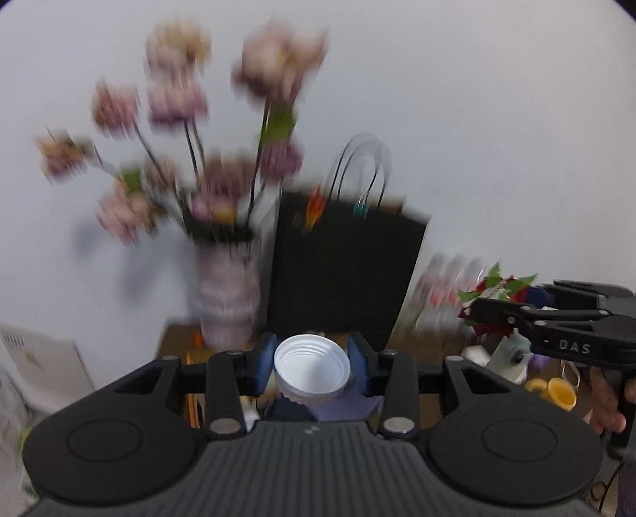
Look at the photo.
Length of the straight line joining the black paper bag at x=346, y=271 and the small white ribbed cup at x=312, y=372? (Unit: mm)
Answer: Around 404 mm
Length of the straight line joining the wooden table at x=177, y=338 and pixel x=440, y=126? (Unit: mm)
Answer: Around 705 mm
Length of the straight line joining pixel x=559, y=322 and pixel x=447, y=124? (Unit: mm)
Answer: Around 527 mm
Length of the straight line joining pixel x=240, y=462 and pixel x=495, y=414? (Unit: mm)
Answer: Around 59 mm
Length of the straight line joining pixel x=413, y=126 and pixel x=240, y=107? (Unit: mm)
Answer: Around 333 mm
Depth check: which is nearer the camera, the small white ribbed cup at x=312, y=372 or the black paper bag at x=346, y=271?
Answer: The small white ribbed cup
